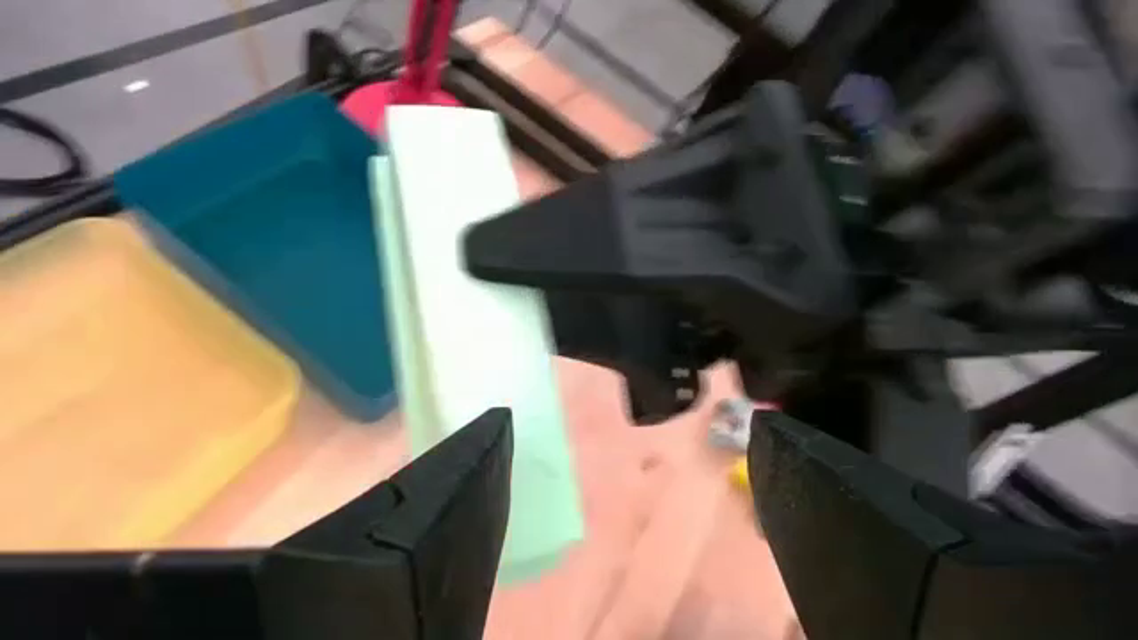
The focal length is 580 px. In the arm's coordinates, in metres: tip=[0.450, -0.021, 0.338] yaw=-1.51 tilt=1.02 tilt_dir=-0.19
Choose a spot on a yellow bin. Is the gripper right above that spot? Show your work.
Yellow bin: at (148, 388)
Where the gripper would land: (585, 464)
Error right in the picture ≈ -0.192 m
Error up in the picture ≈ 0.147 m
Picture right, in the arm's axes = (cos(yaw), sin(yaw)) = (cos(-1.51), sin(-1.51)) = (0.061, -0.998)
Picture up, in the arm's axes = (-sin(yaw), cos(yaw)) = (0.998, 0.061)
Move = error right × picture right + error up × picture up = -0.192 × (0.061, -0.998) + 0.147 × (0.998, 0.061) = (0.135, 0.201) m
New position = tip + move = (0.450, -0.021) + (0.135, 0.201) = (0.585, 0.180) m
Length of the move = √(0.135² + 0.201²) = 0.242 m
Lined up (within 0.02 m)? 0.242 ≥ 0.02, so no
